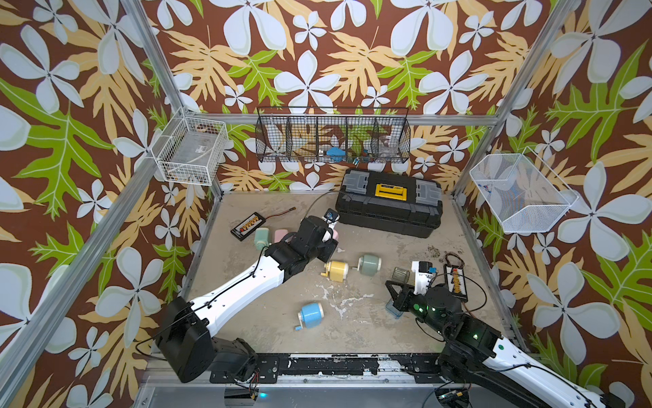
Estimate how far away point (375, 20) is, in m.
0.723
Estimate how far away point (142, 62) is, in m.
0.759
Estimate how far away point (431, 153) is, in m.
1.095
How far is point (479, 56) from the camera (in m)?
0.797
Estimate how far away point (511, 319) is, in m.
0.906
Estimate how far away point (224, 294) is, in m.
0.462
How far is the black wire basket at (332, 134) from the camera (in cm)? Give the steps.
True size ≈ 20.8 cm
Opposite edges: (332, 162), (333, 107)
Size in pixels = √((333 − 332)² + (162 − 107)²) = 55 px
Focal length ≈ 250 px
Distance = focal length × true size / size in pixels = 250 × 20.8 / 55 = 94.5 cm
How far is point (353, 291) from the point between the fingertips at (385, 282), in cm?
19.5
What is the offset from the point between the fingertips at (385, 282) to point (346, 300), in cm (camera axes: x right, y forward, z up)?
-10.8, 13.7, -10.1
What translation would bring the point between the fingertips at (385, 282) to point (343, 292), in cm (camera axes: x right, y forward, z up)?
-11.6, 15.5, -7.8
